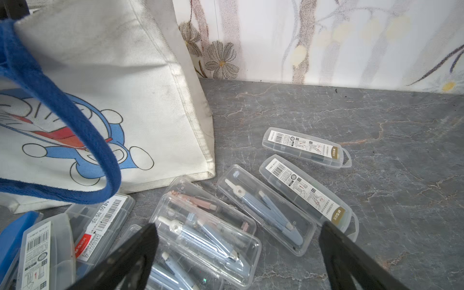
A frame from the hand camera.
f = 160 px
> Left or right: which way does the bag at <128, 120> travel to reach the barcode label at <44, 236> in this shot?
left
> Which way does the barcode label at <44, 236> have to go in the picture to reach the bag at <128, 120>? Up or down?
up
> Would a 0.3 metres forward shift leave the gripper's fingertips beyond the bag at <128, 120>? (yes/no)
Yes
